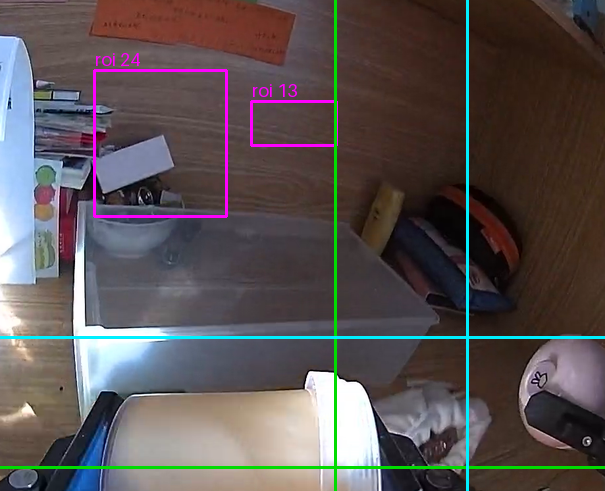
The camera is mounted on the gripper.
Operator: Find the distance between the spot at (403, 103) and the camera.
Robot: 50.7cm
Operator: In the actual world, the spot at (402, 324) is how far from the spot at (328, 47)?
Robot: 32.6cm
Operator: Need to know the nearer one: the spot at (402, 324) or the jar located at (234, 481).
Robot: the jar located at (234, 481)
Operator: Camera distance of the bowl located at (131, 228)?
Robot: 31.8cm
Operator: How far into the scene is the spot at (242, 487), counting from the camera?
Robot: 7.6cm
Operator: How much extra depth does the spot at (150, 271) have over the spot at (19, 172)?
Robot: 9.7cm
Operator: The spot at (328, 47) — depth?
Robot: 43.3cm
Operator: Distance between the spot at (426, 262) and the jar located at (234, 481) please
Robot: 44.0cm
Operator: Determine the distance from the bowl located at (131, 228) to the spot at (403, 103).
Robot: 37.8cm
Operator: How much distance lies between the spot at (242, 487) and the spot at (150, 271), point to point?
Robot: 30.1cm
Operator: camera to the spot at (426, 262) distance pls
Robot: 48.3cm
